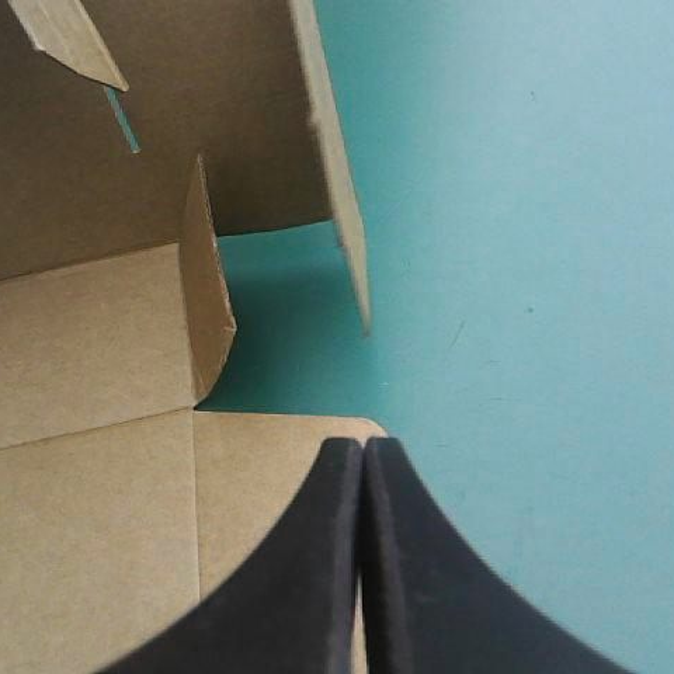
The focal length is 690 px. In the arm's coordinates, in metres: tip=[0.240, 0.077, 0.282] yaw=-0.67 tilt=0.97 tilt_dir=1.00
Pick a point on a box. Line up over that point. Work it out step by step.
Box: at (79, 504)
Spot straight below the gripper: (422, 657)
Gap right in the picture ≈ -0.158 m
Gap up in the picture ≈ 0.065 m
Picture right, in the arm's axes = (cos(yaw), sin(yaw)) = (cos(-0.67), sin(-0.67)) = (0.784, -0.621)
Picture up, in the arm's axes = (-sin(yaw), cos(yaw)) = (0.621, 0.784)
Move = gap right · picture right + gap up · picture up = -0.158 · (0.784, -0.621) + 0.065 · (0.621, 0.784) = (-0.084, 0.149) m
Goal = tip + move = (0.240, 0.077) + (-0.084, 0.149) = (0.156, 0.226) m
Length of the move = √((-0.084)² + 0.149²) = 0.171 m
Lined up to begin with (within 0.02 m)? 0.171 ≥ 0.02, so no
